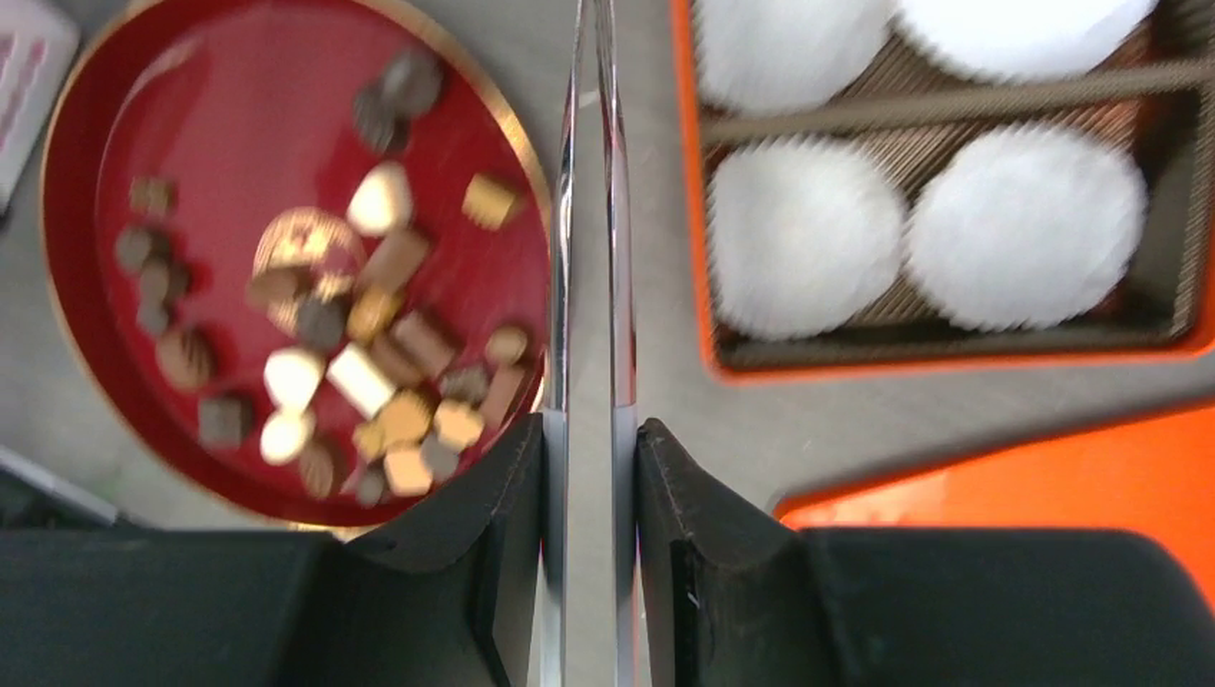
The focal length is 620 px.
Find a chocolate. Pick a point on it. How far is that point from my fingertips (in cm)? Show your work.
Where the fingertips would meet: pixel (587, 426), depth ≈ 14.9 cm
Chocolate: pixel (184, 349), depth ≈ 35.5 cm
Ahead = object depth - fingertip depth = 35.5 - 14.9 = 20.6 cm
Right of the fingertips ≈ -23.8 cm
Down from the fingertips ≈ -1.9 cm
Total distance = √(ahead² + right² + down²) = √(20.6² + (-23.8)² + (-1.9)²) = 31.5 cm
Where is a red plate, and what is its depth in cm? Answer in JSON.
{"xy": [212, 86], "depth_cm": 33.3}
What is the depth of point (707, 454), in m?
0.345
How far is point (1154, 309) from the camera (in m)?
0.259
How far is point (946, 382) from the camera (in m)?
0.314
